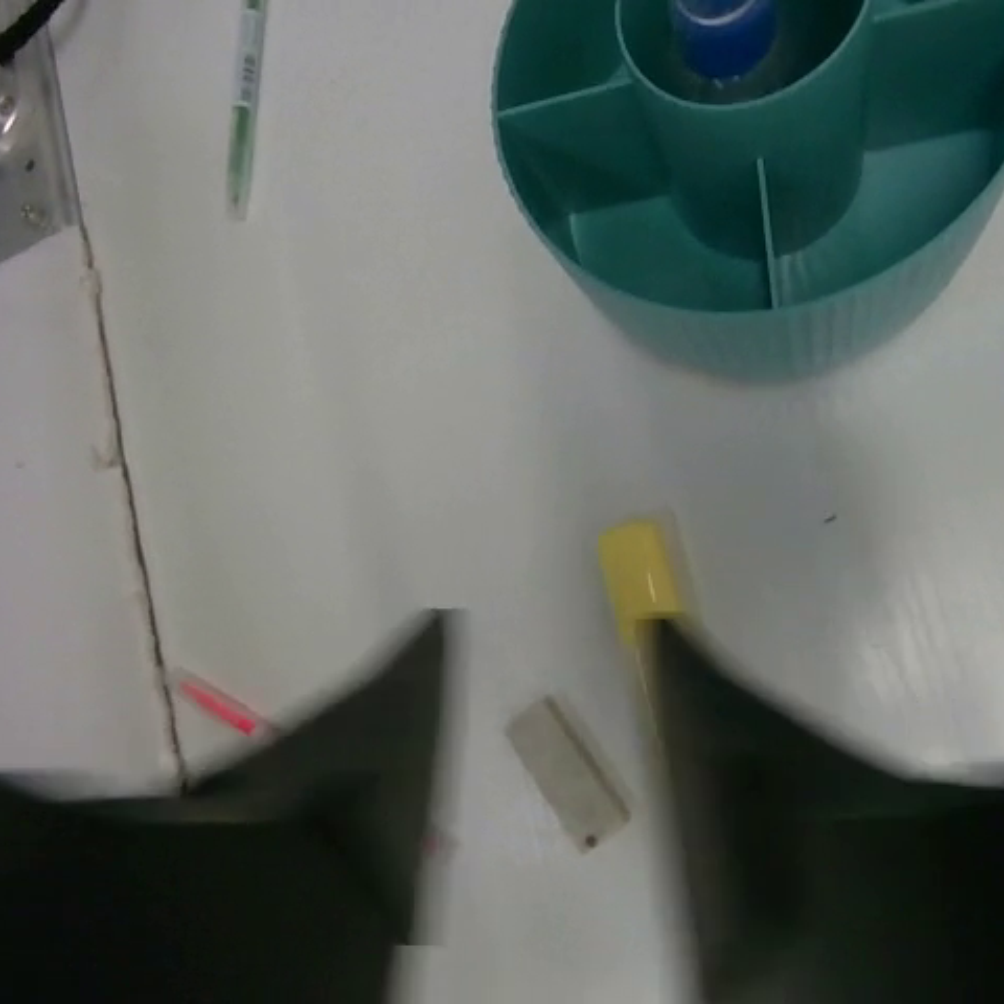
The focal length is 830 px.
<question>How much does the grey block measure along its longest side in centimetres?</question>
<answer>5.6</answer>
<question>Now find how far the yellow stick @ (636, 576) is from the grey block @ (569, 772). Answer in centimetres.</question>
<answer>7.7</answer>
<question>please estimate depth for the grey block
Answer in centimetres.</question>
<answer>30.2</answer>
<question>Is the grey block small enough across to fit a 6.4 cm opening?</question>
<answer>Yes.</answer>
<question>Tell me the distance from the camera to the yellow stick. Answer in centimetres.</question>
<answer>29.4</answer>
<question>From this vantage point, how far off is the tub in centimetres?</question>
<answer>22.4</answer>
